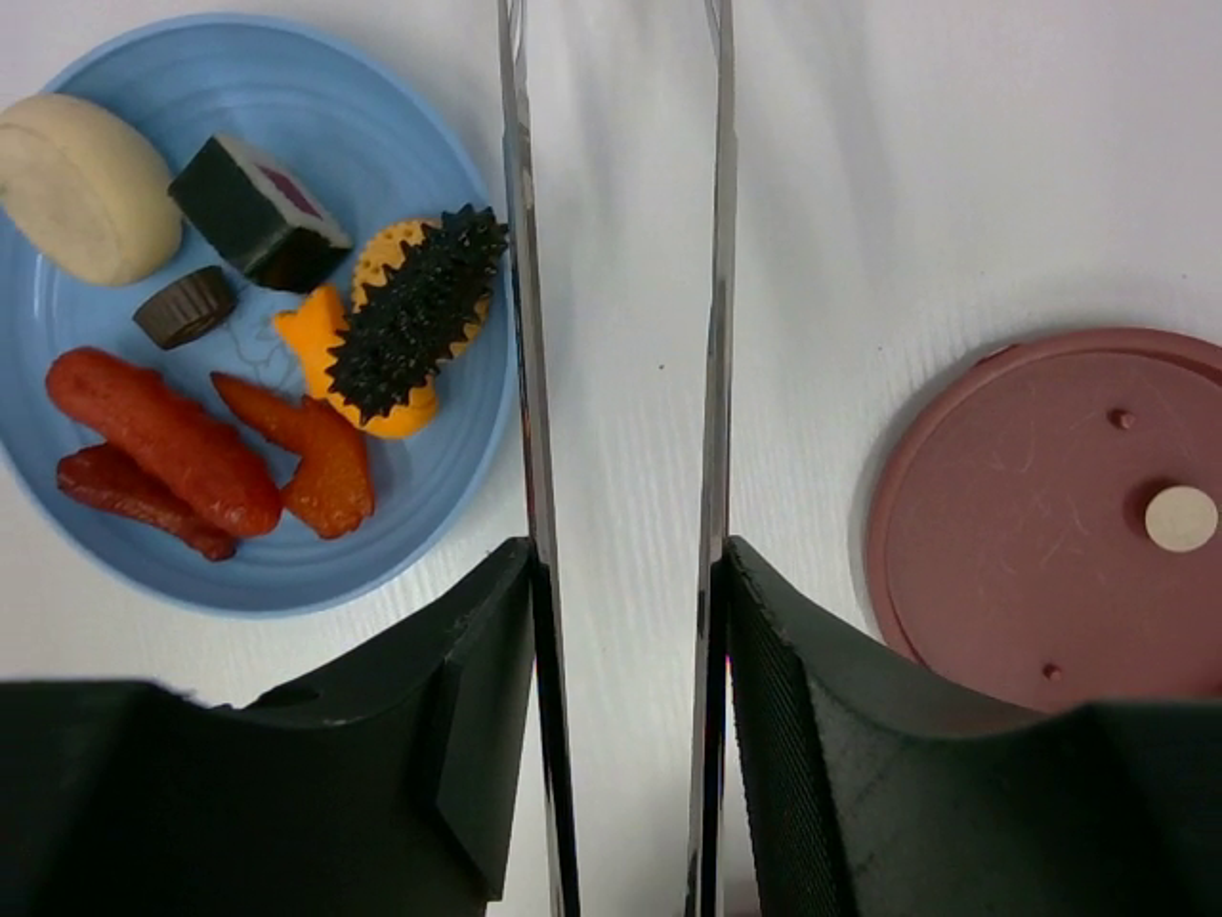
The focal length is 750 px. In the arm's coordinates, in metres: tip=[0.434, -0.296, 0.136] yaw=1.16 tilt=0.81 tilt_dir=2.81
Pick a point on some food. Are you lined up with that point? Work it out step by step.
Food: pixel (83, 180)
Spot straight below the gripper: (660, 492)
Offset right in the image ≈ -0.175 m
Offset up in the image ≈ 0.102 m
Image right, in the arm's axes = (cos(yaw), sin(yaw)) = (cos(1.16), sin(1.16)) = (0.399, 0.917)
Image up, in the arm's axes = (-sin(yaw), cos(yaw)) = (-0.917, 0.399)
Move = offset right · image right + offset up · image up = -0.175 · (0.399, 0.917) + 0.102 · (-0.917, 0.399) = (-0.163, -0.120) m
Goal = tip + move = (0.434, -0.296) + (-0.163, -0.120) = (0.271, -0.416) m
Distance to move = √((-0.163)² + (-0.120)²) = 0.202 m
Lined up (within 0.02 m)? 0.202 ≥ 0.02, so no
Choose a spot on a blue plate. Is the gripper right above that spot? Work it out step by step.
Blue plate: pixel (273, 85)
Spot straight below the gripper: (660, 492)
Offset right in the image ≈ -0.130 m
Offset up in the image ≈ 0.142 m
Image right, in the arm's axes = (cos(yaw), sin(yaw)) = (cos(1.16), sin(1.16)) = (0.399, 0.917)
Image up, in the arm's axes = (-sin(yaw), cos(yaw)) = (-0.917, 0.399)
Move = offset right · image right + offset up · image up = -0.130 · (0.399, 0.917) + 0.142 · (-0.917, 0.399) = (-0.182, -0.063) m
Goal = tip + move = (0.434, -0.296) + (-0.182, -0.063) = (0.252, -0.359) m
Distance to move = √((-0.182)² + (-0.063)²) = 0.193 m
Lined up (within 0.02 m)? 0.193 ≥ 0.02, so no
